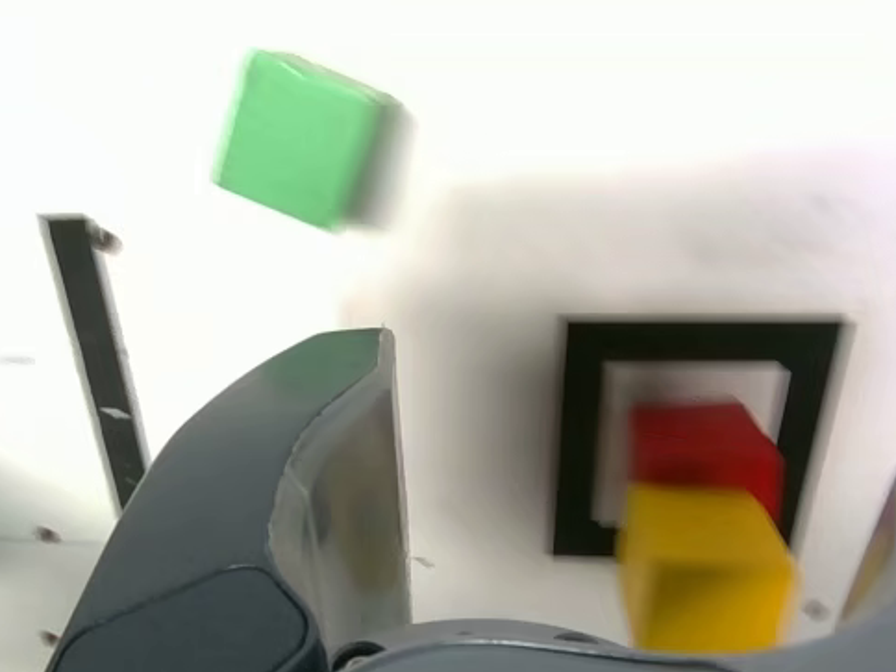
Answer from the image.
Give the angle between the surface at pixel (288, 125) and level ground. 0°
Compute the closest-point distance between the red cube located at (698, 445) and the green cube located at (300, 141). 12.3 cm
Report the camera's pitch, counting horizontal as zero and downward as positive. 69°
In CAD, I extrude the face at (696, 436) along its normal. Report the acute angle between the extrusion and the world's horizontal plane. 1°
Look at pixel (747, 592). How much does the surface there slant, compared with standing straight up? 87°
